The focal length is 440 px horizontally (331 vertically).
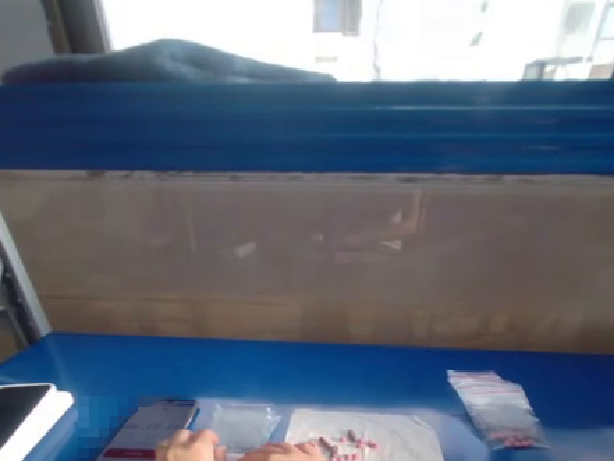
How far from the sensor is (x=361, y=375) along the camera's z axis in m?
0.62

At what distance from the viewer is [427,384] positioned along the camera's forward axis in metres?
0.58

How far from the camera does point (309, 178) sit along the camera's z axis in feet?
2.71

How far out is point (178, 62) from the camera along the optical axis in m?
0.27

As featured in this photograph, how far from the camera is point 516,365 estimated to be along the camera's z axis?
0.66 meters

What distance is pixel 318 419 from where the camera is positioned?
0.47m

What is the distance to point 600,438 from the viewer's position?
2.012 ft

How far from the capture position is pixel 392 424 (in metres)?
0.46

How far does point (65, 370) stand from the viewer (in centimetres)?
65.9

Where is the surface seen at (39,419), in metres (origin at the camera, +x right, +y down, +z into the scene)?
(-0.297, 0.271, 0.444)
